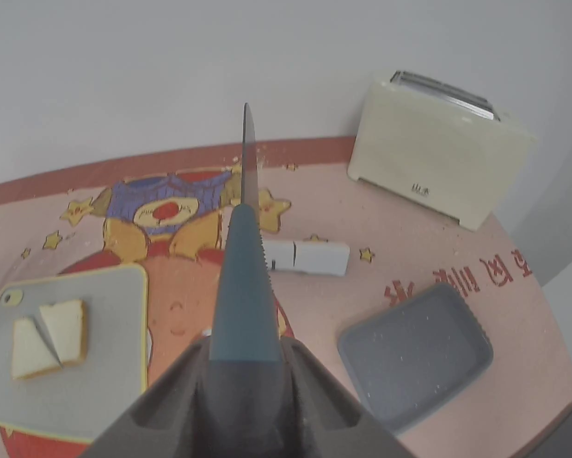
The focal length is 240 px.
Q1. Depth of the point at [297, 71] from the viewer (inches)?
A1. Its depth is about 14 in.

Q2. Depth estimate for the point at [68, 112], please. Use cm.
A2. Around 31 cm.

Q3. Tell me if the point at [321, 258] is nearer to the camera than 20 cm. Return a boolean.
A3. false

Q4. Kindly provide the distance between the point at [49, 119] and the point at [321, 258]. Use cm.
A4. Approximately 56 cm.

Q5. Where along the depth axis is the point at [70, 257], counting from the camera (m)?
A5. Approximately 0.25 m.

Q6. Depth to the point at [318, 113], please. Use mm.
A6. About 425 mm from the camera.

